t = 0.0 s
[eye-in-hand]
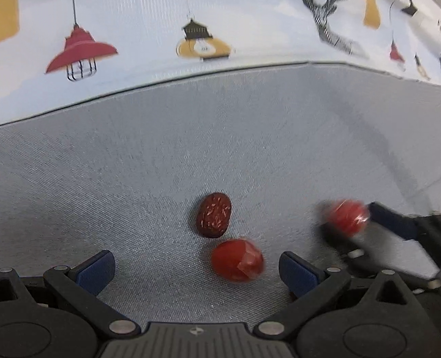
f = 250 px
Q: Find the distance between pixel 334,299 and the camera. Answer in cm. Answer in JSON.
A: {"estimate_cm": 7.4}
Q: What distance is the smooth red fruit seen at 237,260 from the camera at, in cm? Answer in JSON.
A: {"estimate_cm": 14.6}
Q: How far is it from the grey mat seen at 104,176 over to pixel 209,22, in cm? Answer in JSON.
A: {"estimate_cm": 22.5}
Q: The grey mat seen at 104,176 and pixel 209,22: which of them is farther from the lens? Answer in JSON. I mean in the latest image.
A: {"estimate": "pixel 209,22"}
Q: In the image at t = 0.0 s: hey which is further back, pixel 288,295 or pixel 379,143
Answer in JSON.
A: {"estimate": "pixel 379,143"}
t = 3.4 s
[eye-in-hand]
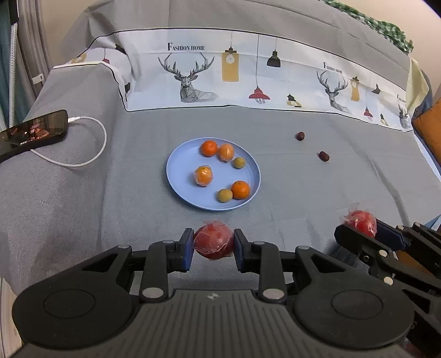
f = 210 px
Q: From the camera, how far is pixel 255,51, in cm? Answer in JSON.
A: {"estimate_cm": 61.7}
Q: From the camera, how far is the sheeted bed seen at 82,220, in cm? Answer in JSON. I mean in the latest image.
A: {"estimate_cm": 27.0}
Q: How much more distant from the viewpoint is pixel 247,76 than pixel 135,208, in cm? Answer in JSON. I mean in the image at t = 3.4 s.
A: {"estimate_cm": 28.8}
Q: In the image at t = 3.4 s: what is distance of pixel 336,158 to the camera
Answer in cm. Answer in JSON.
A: {"estimate_cm": 54.4}
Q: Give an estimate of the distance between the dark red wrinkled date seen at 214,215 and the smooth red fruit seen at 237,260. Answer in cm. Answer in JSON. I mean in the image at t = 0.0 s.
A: {"estimate_cm": 3.4}
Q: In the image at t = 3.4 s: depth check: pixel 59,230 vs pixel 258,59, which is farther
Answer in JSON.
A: {"estimate": "pixel 258,59"}
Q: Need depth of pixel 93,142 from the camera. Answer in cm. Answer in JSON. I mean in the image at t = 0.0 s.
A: {"estimate_cm": 18.3}
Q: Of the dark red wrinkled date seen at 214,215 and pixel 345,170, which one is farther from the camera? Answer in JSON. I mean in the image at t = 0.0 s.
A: {"estimate": "pixel 345,170"}
